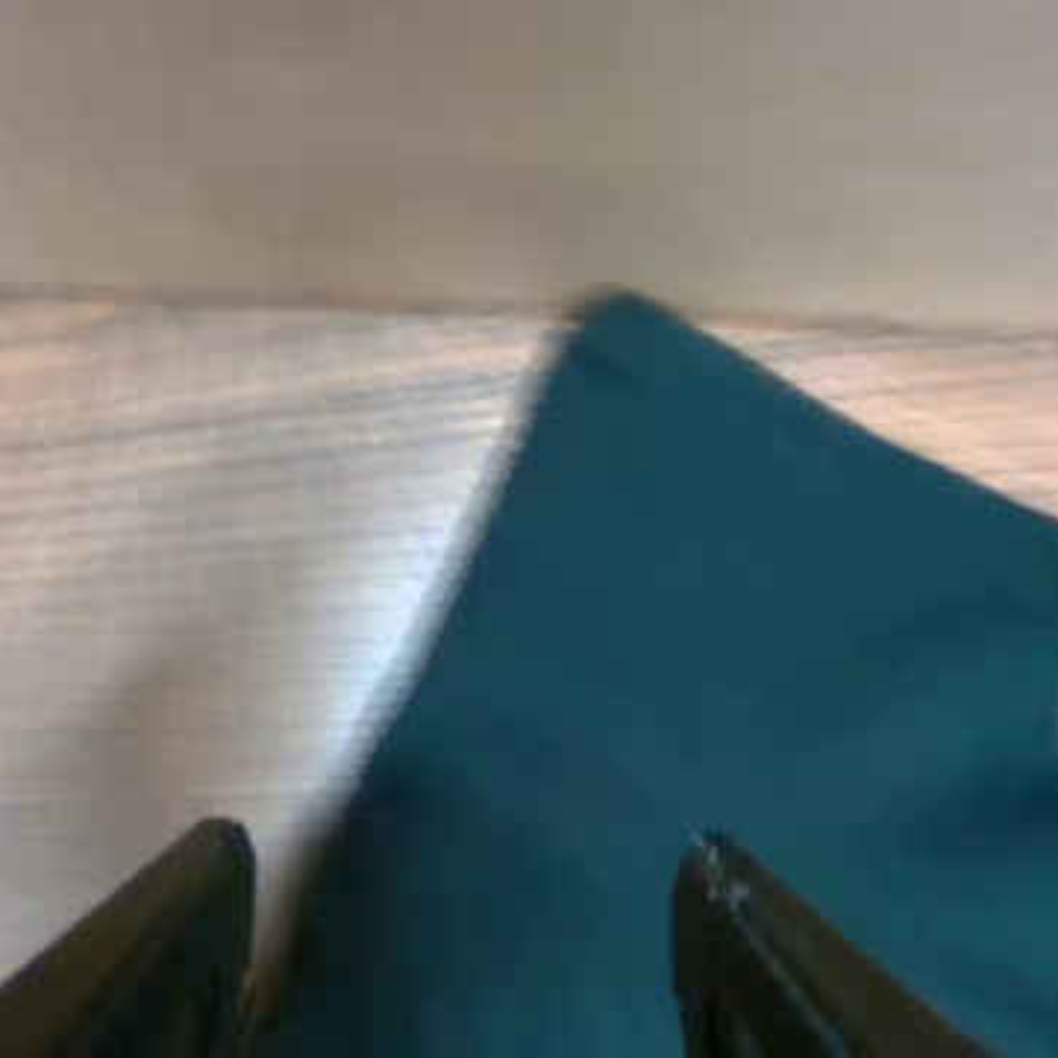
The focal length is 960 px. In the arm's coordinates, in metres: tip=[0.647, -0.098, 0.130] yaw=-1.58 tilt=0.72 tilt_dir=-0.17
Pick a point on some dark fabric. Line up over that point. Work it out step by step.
Dark fabric: at (756, 648)
Spot straight below the gripper: (388, 816)
Offset right in the picture ≈ 0.091 m
Offset up in the picture ≈ 0.041 m
Picture right, in the arm's axes = (cos(yaw), sin(yaw)) = (cos(-1.58), sin(-1.58)) = (-0.009, -1.000)
Picture up, in the arm's axes = (-sin(yaw), cos(yaw)) = (1.000, -0.009)
Move = offset right × picture right + offset up × picture up = 0.091 × (-0.009, -1.000) + 0.041 × (1.000, -0.009) = (0.040, -0.091) m
Target = tip + move = (0.647, -0.098) + (0.040, -0.091) = (0.687, -0.189) m
Length of the move = √(0.040² + (-0.091)²) = 0.099 m
Lined up before the move (within 0.02 m)? 0.099 ≥ 0.02, so no
